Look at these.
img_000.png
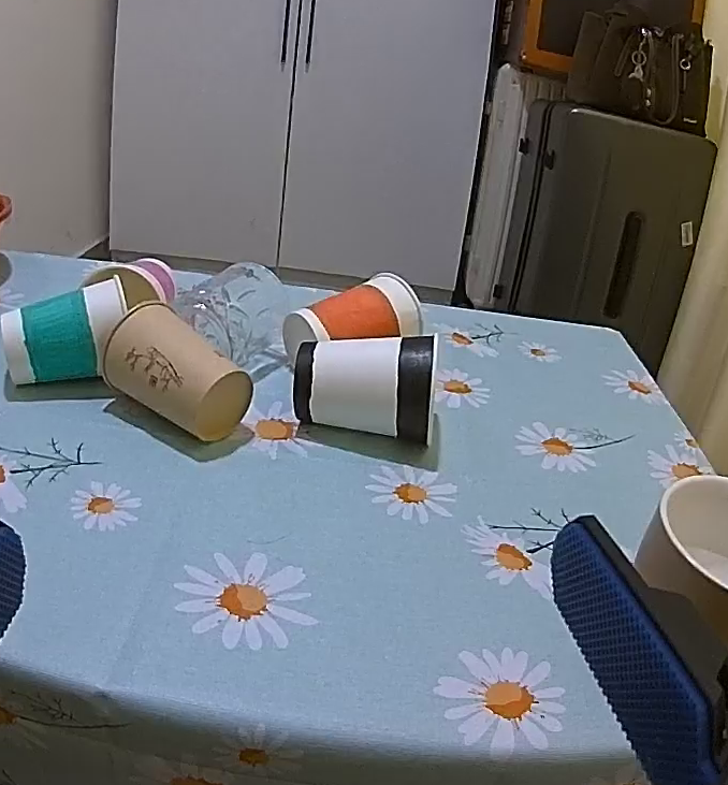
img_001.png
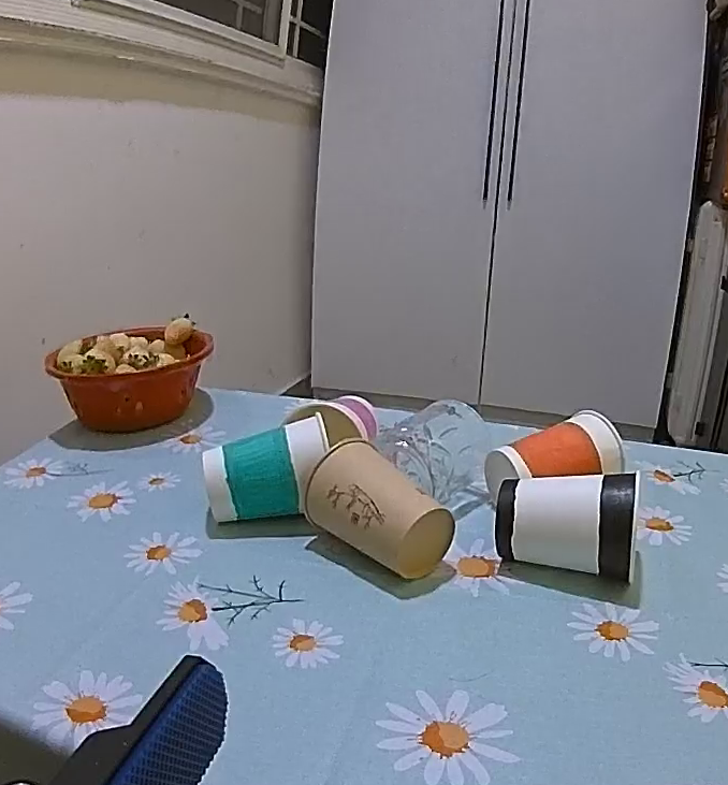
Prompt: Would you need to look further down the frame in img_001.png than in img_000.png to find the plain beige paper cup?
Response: Yes

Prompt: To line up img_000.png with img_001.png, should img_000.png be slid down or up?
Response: Down

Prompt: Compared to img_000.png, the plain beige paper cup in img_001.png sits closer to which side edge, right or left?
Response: Right

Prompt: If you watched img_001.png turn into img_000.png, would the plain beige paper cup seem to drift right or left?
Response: Left

